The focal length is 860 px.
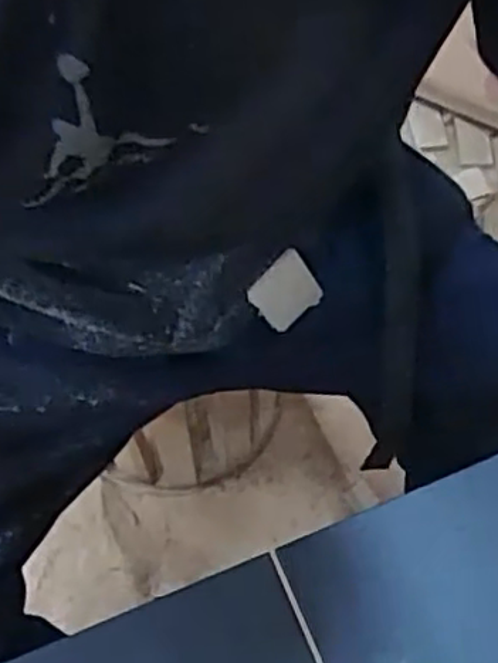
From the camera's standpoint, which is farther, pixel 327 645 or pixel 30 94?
pixel 327 645

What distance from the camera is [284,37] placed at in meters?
0.28

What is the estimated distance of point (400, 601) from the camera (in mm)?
373

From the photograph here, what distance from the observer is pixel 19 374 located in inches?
21.66

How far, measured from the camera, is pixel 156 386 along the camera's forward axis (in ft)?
1.90

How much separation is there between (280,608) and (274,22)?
9.33 inches

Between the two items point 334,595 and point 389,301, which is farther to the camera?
point 389,301

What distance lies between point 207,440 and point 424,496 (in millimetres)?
733

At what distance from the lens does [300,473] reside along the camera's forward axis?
1.12 metres

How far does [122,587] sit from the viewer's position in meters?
1.06

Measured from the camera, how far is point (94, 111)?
0.960 feet

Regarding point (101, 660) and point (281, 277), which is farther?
point (281, 277)

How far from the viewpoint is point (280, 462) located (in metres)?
1.13

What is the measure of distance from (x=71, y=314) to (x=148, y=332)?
0.05 metres

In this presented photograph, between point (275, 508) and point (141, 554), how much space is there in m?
0.18

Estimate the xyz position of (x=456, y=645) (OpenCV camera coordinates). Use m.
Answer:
(0.092, 0.139, 0.364)

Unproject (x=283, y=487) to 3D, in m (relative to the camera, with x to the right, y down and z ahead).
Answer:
(0.045, 0.207, 1.119)

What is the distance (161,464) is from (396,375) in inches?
20.88

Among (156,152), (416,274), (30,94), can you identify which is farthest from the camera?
(416,274)

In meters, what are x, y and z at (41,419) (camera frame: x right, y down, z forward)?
(-0.134, 0.058, 0.560)

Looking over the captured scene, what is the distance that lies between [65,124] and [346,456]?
2.867ft

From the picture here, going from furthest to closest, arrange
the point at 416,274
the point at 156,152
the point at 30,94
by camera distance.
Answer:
1. the point at 416,274
2. the point at 156,152
3. the point at 30,94

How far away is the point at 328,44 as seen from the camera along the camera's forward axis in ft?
0.94
